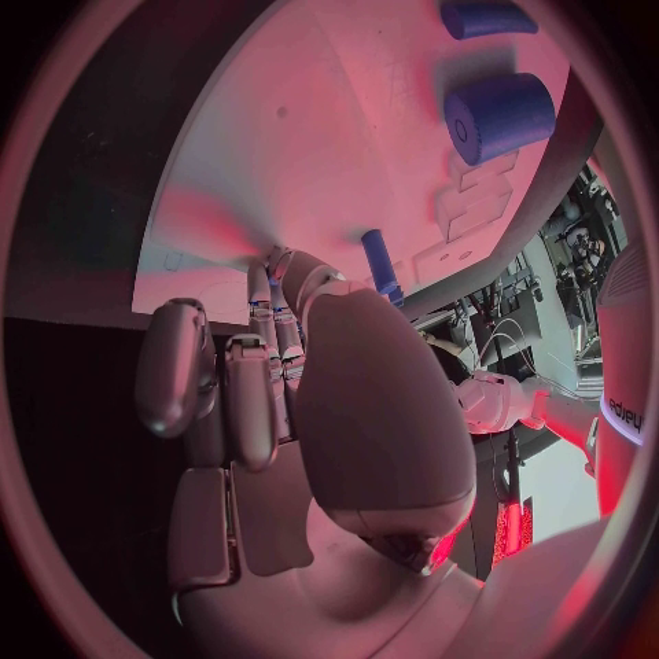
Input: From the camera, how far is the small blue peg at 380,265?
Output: roughly 4.8in
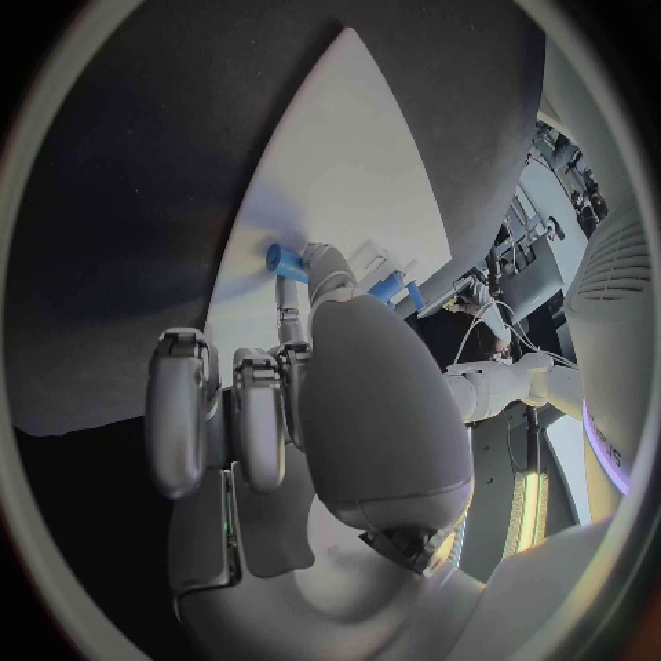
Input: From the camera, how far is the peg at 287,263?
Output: roughly 4.3in
